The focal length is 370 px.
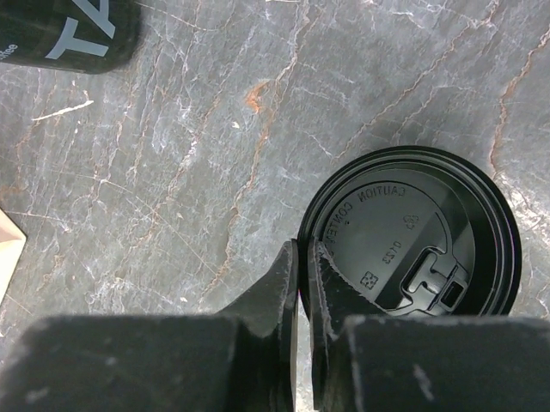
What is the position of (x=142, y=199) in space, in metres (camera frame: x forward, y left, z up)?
(0.268, 0.092, 0.004)

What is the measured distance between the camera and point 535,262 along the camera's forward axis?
163mm

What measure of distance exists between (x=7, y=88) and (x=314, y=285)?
34.1 cm

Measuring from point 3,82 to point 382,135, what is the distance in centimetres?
31.5

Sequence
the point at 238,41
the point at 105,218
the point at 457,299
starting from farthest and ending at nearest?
the point at 105,218 → the point at 238,41 → the point at 457,299

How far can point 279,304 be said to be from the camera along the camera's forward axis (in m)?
0.085

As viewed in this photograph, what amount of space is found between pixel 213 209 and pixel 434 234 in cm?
14.2

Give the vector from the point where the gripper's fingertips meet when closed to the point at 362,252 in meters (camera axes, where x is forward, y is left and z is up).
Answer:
(0.003, -0.024, -0.002)

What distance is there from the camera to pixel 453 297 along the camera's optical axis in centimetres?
14.5

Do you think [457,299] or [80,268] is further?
[80,268]

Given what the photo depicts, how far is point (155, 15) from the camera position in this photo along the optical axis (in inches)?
9.78

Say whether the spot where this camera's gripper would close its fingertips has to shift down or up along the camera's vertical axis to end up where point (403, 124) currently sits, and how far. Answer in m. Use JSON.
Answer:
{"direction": "up", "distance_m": 0.059}

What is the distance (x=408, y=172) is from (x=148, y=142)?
18.3 centimetres

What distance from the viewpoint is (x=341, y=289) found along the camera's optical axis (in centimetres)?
9.3

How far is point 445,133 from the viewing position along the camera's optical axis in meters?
0.176

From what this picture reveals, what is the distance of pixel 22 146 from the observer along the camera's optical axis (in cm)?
32.1

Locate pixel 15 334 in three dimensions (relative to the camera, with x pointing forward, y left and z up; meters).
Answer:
(0.351, 0.230, -0.115)

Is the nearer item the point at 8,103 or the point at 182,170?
the point at 182,170

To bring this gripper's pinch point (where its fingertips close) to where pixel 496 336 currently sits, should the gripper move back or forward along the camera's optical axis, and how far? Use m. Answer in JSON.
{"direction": "back", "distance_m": 0.118}

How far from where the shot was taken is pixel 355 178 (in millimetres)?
151

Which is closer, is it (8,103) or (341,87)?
(341,87)

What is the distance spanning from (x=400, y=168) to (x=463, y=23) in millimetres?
84

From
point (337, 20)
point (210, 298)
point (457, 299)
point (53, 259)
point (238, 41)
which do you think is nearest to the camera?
point (457, 299)

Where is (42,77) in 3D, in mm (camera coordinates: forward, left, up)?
(302, 178, 99)

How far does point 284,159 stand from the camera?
0.216m

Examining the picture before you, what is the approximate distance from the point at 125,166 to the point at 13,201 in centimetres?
13.3

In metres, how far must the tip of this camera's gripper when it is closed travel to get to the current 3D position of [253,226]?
0.085
